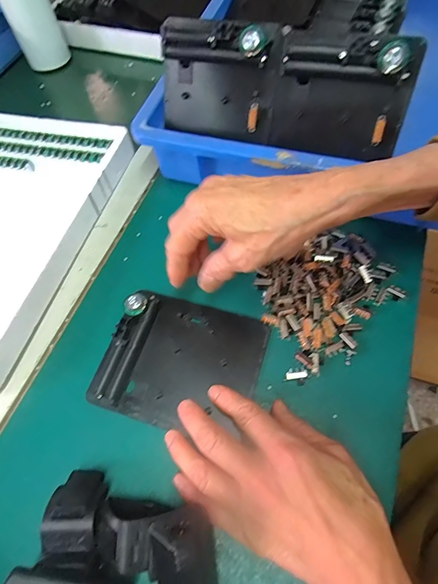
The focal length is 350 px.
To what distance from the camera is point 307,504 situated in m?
0.206

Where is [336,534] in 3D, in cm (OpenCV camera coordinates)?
(6.7, 13.9, 20.0)

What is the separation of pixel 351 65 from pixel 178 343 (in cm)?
26.7

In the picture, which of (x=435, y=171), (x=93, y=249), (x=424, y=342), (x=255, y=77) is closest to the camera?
(x=435, y=171)

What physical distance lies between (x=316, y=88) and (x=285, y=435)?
0.284m

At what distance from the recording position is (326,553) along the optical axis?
0.201m

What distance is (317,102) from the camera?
30.9 centimetres

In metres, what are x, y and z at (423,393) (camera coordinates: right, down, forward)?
(0.576, 0.287, 0.987)

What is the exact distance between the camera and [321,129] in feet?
1.050

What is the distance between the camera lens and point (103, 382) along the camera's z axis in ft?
0.929

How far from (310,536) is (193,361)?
0.146 metres

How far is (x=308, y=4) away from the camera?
1.470 ft

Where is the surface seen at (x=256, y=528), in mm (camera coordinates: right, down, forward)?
(24, 146, 217)

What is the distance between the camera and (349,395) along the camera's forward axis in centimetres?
27.9

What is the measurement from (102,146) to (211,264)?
0.822 feet

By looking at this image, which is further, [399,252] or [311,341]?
[399,252]

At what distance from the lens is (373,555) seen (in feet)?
0.642

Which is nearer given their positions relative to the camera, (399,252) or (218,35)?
(218,35)

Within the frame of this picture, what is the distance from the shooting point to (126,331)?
30.5 cm

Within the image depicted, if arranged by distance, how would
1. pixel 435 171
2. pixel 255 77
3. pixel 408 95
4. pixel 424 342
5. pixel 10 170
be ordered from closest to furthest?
pixel 435 171 → pixel 408 95 → pixel 255 77 → pixel 10 170 → pixel 424 342

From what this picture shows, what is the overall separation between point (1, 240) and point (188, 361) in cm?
24.3

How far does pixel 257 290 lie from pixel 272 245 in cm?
11.5
